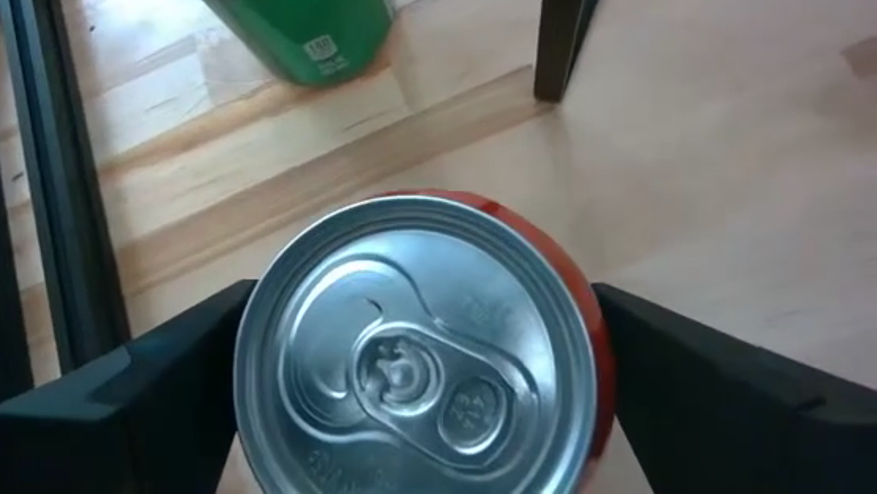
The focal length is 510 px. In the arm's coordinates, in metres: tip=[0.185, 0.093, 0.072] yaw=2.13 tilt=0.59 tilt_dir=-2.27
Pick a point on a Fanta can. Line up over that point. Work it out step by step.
Fanta can: pixel (418, 360)
Going straight down, the gripper lands at: (424, 303)
Error right in the picture ≈ 0.003 m
Error up in the picture ≈ -0.010 m
Picture right, in the arm's axes = (cos(yaw), sin(yaw)) = (cos(2.13), sin(2.13)) = (-0.531, 0.848)
Picture up, in the arm's axes = (-sin(yaw), cos(yaw)) = (-0.848, -0.531)
Move = error right × picture right + error up × picture up = 0.003 × (-0.531, 0.848) + (-0.010) × (-0.848, -0.531) = (0.007, 0.008) m
New position = tip + move = (0.185, 0.093) + (0.007, 0.008) = (0.192, 0.101) m
Distance to move = √(0.007² + 0.008²) = 0.011 m
Lined up before moving (within 0.02 m)? 0.011 < 0.02, so yes
